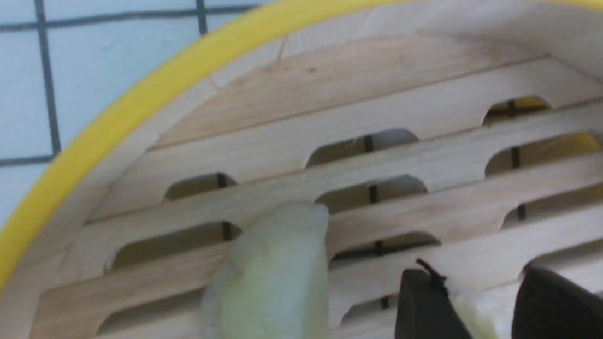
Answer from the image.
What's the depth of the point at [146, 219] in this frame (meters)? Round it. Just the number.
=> 0.12
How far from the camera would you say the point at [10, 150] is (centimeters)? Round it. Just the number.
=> 14
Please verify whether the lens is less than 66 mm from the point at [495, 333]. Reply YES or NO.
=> NO
